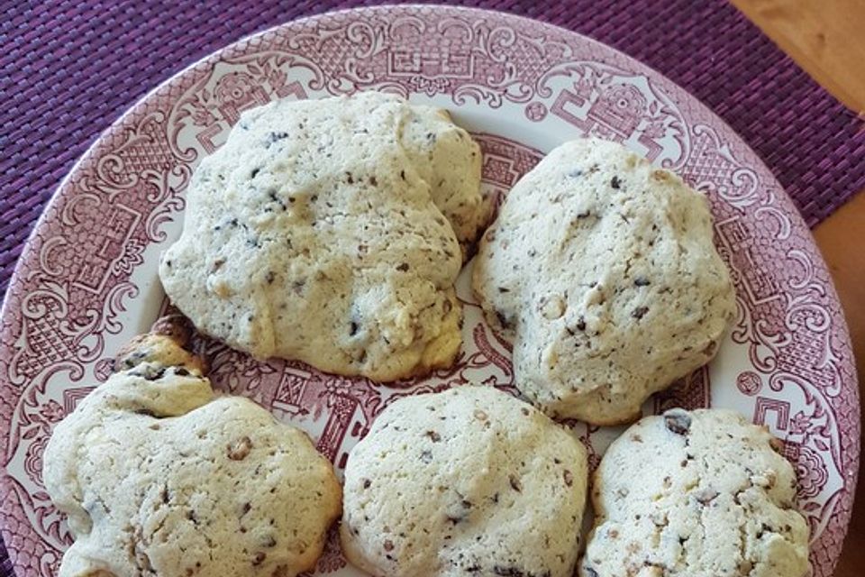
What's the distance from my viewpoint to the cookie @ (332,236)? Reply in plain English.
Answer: From the viewpoint of this photo, the cookie @ (332,236) is 44.4 centimetres away.
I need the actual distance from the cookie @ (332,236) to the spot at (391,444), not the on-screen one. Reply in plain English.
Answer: A string stretched from the cookie @ (332,236) to the spot at (391,444) would measure 6.3 centimetres.
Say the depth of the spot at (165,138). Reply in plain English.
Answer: The distance between the camera and the spot at (165,138) comes out to 48.0 centimetres.
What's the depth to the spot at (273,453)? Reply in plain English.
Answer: Looking through the camera, the spot at (273,453) is about 42.4 centimetres away.
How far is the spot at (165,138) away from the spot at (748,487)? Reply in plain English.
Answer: The direct distance between the spot at (165,138) and the spot at (748,487) works out to 20.6 centimetres.
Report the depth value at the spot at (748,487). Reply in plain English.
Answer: The distance from the camera to the spot at (748,487) is 41.2 centimetres.
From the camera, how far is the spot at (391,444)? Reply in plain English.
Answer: The spot at (391,444) is at a depth of 42.5 centimetres.
